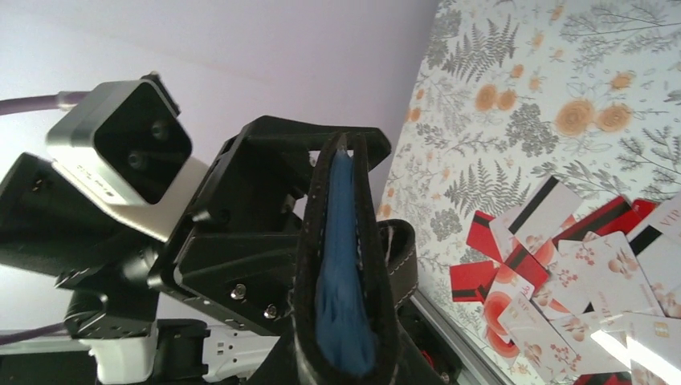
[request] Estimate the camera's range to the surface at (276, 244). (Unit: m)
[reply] 0.136 m
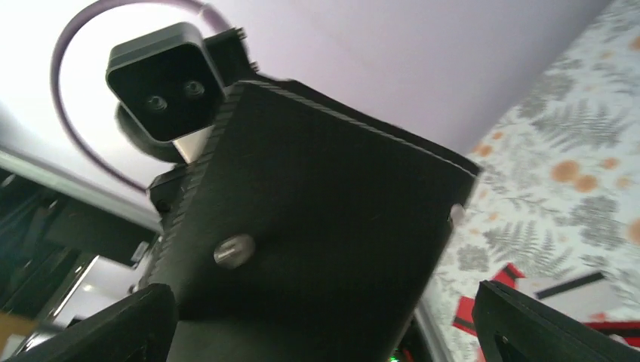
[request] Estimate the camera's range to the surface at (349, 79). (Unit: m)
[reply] 0.663 m
